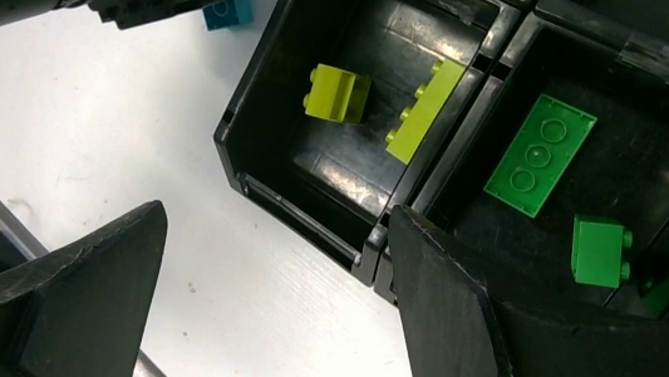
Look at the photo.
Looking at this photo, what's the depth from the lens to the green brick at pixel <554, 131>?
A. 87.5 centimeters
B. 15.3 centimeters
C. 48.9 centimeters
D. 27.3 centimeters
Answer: D
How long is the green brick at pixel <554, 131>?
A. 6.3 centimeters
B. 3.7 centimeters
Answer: A
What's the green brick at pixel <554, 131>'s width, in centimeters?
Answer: 3.1 centimeters
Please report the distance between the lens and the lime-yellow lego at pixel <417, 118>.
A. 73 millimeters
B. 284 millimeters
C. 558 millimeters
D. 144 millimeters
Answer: B
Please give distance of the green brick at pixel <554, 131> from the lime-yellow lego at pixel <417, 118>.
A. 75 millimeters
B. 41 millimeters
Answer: A
